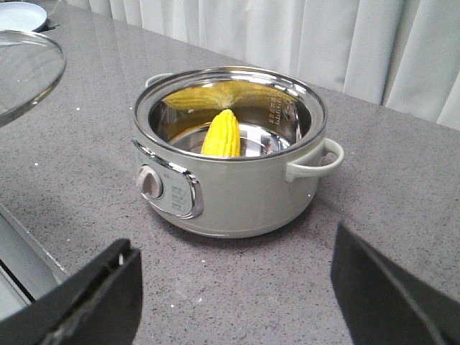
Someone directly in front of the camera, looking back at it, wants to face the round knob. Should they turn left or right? right
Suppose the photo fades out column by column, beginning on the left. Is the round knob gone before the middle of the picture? yes
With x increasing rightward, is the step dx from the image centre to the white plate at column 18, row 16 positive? no
